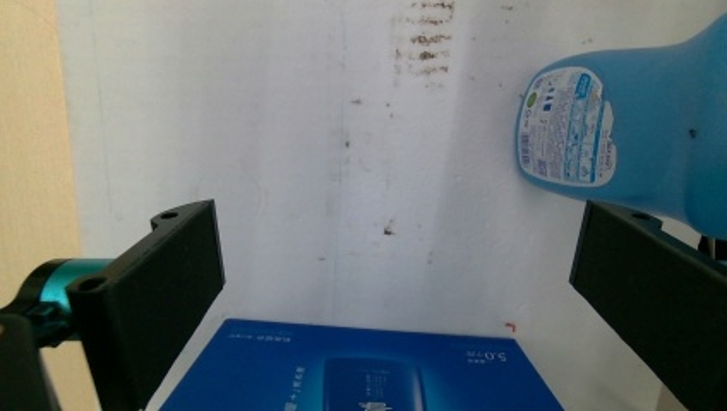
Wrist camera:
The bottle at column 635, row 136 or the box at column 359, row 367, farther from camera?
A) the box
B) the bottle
A) the box
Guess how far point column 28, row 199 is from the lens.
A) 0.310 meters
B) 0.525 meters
A) 0.310 meters
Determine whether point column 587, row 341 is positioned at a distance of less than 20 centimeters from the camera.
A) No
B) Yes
A) No
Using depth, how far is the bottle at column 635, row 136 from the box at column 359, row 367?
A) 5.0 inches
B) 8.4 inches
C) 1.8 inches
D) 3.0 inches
B) 8.4 inches
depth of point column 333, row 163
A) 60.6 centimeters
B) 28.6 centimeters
B) 28.6 centimeters
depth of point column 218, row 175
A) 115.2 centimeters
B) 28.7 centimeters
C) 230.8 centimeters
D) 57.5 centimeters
B) 28.7 centimeters
